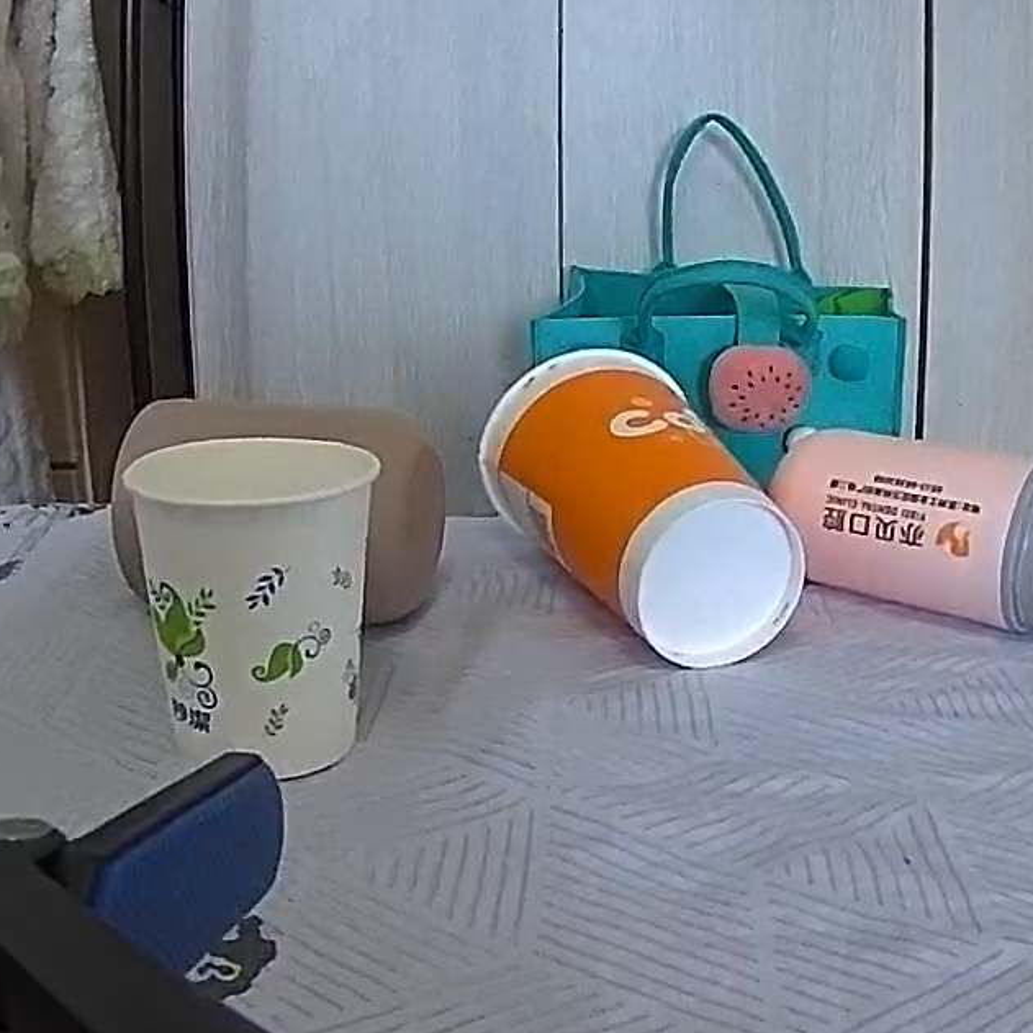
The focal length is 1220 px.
If columns are counted from the image's right edge, is the leaf-printed paper cup seen at x=249, y=531's column number minus the orange cup seen at x=595, y=449's positive or negative?
=> positive
Should the photographer's focus distance for the teal handbag seen at x=768, y=354 be set farther or nearer compared with that for the orange cup seen at x=595, y=449?
=> farther
From the camera's view, the leaf-printed paper cup seen at x=249, y=531 is on which side of the orange cup seen at x=595, y=449: left or right?
=> left
To make 'the orange cup seen at x=595, y=449 is ___ the camera than the teal handbag seen at x=768, y=354' false, which would you put in the blank, farther from or closer to?
=> farther from
